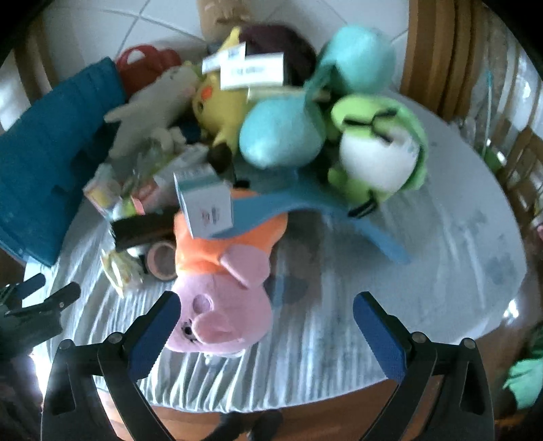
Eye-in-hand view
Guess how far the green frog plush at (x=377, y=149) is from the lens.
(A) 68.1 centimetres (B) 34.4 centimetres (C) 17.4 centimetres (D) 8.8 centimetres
C
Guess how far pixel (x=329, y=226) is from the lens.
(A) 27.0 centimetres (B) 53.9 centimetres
A
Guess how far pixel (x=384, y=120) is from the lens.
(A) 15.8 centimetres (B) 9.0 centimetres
A
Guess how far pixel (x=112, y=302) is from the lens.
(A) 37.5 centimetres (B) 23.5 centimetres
B
